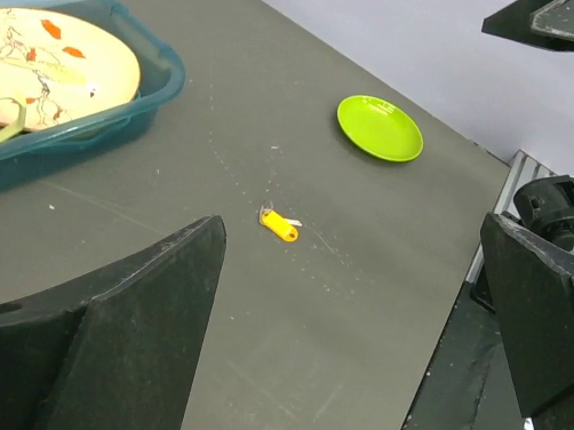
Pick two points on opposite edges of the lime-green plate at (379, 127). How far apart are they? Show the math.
Actual span ≈ 15.4 cm
Edge pixels: (338, 107), (422, 150)
Apparent span = √((422 − 338)² + (150 − 107)²) = 94 px
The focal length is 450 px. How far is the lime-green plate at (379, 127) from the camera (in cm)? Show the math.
Distance = focal length × actual span ÷ apparent span = 450 × 15.4 ÷ 94 = 73.7 cm
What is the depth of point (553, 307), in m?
0.095
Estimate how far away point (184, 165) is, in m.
0.539
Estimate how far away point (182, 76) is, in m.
0.525
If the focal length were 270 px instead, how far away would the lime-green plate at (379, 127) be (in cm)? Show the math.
Distance = focal length × actual span ÷ apparent span = 270 × 15.4 ÷ 94 = 44.2 cm
